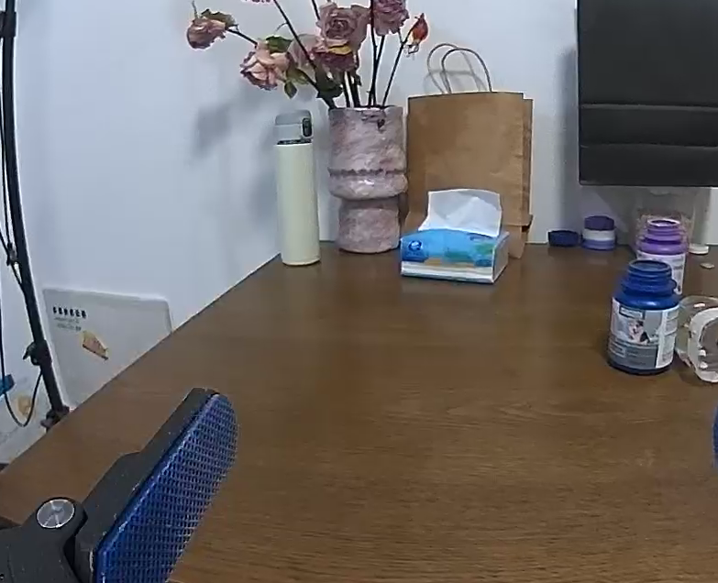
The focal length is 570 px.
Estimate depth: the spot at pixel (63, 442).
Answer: 16.3 inches
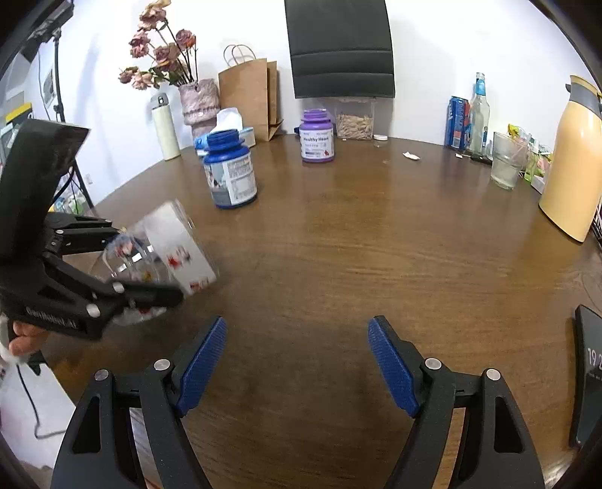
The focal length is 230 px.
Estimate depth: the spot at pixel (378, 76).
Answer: 15.3 inches
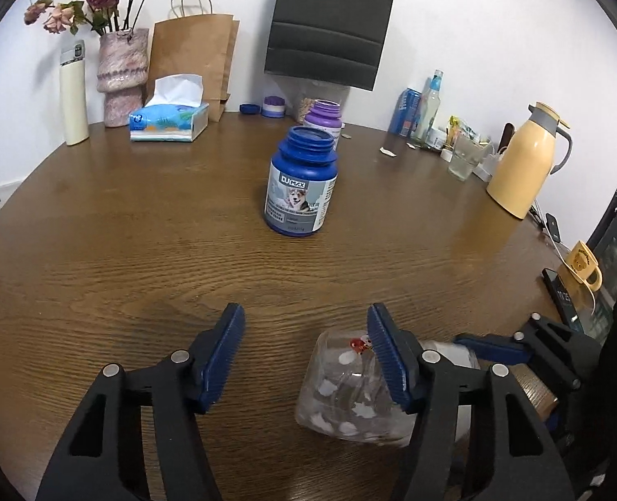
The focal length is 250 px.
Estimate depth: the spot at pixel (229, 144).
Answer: 15.4 inches
